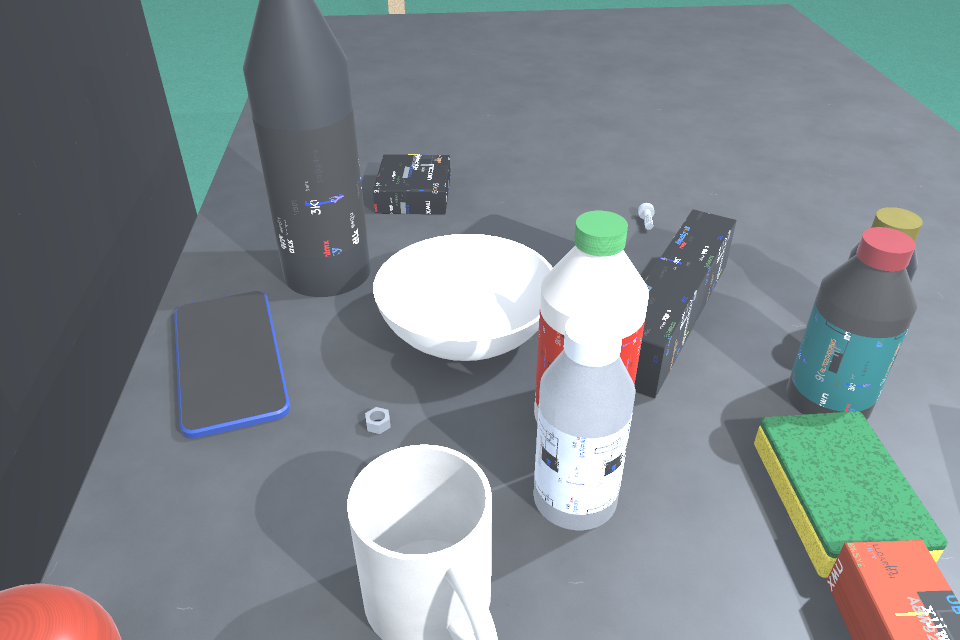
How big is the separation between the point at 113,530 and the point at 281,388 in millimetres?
141

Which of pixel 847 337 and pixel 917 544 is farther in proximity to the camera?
pixel 847 337

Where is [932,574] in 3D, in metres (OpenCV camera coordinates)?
(0.233, 0.131, 0.396)

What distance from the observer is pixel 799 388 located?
21.07 inches

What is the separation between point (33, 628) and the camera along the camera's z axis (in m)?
0.333

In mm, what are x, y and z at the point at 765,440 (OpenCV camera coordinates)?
(185, 78, 497)

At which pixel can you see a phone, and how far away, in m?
[228, 365], 0.570 m

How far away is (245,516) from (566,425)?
8.26 inches

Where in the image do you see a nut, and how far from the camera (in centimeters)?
(377,415), 53.5 centimeters

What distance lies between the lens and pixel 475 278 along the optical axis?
25.41 inches

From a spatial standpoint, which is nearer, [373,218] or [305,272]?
[305,272]

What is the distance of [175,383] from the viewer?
567 mm

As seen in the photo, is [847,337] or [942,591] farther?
[847,337]

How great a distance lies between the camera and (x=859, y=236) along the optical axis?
724 mm

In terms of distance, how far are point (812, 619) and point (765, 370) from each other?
8.07 inches

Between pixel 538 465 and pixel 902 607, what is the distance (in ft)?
0.651

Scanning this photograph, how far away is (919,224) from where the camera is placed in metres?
0.533

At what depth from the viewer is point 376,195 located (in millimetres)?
747

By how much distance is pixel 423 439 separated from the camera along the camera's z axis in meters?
0.522
